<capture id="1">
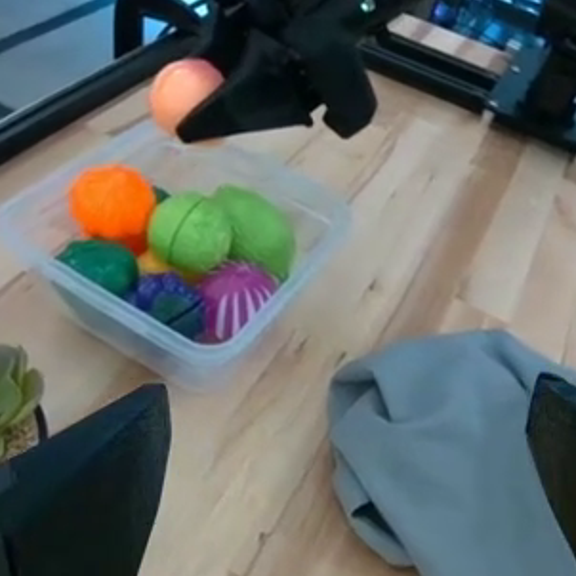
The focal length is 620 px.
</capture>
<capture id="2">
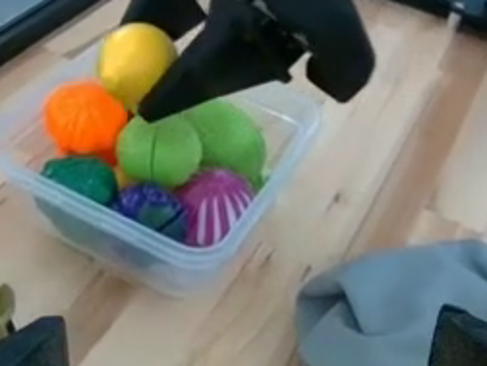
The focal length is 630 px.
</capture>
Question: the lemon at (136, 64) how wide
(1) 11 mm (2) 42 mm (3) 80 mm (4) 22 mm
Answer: 2

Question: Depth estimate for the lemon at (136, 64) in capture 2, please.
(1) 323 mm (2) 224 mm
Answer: 1

